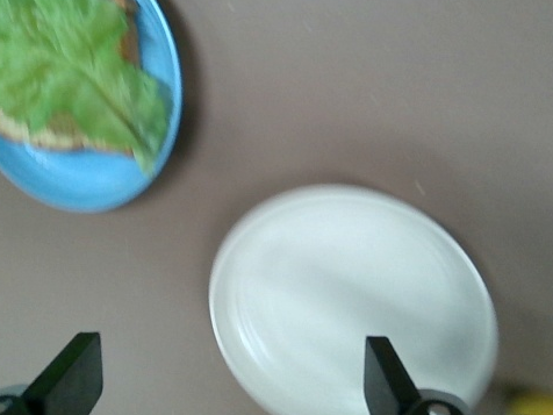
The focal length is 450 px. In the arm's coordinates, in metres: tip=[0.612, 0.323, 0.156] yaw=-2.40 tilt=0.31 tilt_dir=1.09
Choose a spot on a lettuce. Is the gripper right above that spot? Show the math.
Lettuce: at (52, 61)
Going straight down, the gripper lands at: (311, 226)
Error right in the image ≈ -0.170 m
Error up in the image ≈ 0.109 m
Image right, in the arm's axes = (cos(yaw), sin(yaw)) = (cos(-2.40), sin(-2.40)) = (-0.737, -0.675)
Image up, in the arm's axes = (-sin(yaw), cos(yaw)) = (0.675, -0.737)
Move = error right × image right + error up × image up = -0.170 × (-0.737, -0.675) + 0.109 × (0.675, -0.737) = (0.199, 0.034) m
Target = tip + move = (0.612, 0.323) + (0.199, 0.034) = (0.811, 0.357) m
Length of the move = √(0.199² + 0.034²) = 0.202 m
Lined up (within 0.02 m)? 0.202 ≥ 0.02, so no
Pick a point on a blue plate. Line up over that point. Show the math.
Blue plate: at (73, 180)
Going straight down, the gripper lands at: (311, 226)
Error right in the image ≈ -0.190 m
Error up in the image ≈ 0.019 m
Image right, in the arm's axes = (cos(yaw), sin(yaw)) = (cos(-2.40), sin(-2.40)) = (-0.737, -0.675)
Image up, in the arm's axes = (-sin(yaw), cos(yaw)) = (0.675, -0.737)
Move = error right × image right + error up × image up = -0.190 × (-0.737, -0.675) + 0.019 × (0.675, -0.737) = (0.153, 0.114) m
Target = tip + move = (0.612, 0.323) + (0.153, 0.114) = (0.765, 0.437) m
Length of the move = √(0.153² + 0.114²) = 0.191 m
Lined up before the move (within 0.02 m)? 0.191 ≥ 0.02, so no
